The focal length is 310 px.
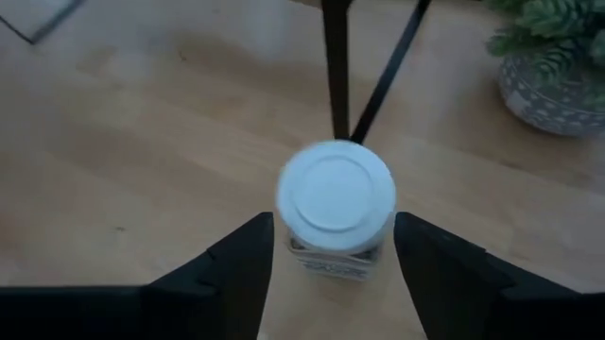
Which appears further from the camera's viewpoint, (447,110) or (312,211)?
(447,110)

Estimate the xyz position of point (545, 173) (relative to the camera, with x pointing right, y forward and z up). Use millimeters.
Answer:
(175, 220, -2)

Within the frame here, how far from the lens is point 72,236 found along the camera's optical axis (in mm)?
241

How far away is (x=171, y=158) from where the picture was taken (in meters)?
0.262

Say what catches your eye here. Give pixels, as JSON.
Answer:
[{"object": "white-capped clear bottle", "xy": [337, 204]}]

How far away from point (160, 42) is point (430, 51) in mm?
277

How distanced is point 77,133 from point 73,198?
2.70 inches

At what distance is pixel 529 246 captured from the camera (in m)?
0.201

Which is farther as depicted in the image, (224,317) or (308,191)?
(308,191)

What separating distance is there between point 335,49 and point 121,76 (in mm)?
279

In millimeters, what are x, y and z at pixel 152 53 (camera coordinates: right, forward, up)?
(-161, 321, 125)

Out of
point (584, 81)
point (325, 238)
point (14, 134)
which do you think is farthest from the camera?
point (14, 134)

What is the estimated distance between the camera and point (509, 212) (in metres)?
0.212

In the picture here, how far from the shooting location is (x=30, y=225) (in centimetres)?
25.0

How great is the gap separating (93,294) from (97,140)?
11.76 inches

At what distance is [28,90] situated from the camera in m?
0.319

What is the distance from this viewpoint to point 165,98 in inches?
11.48

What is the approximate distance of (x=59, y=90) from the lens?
12.34 inches
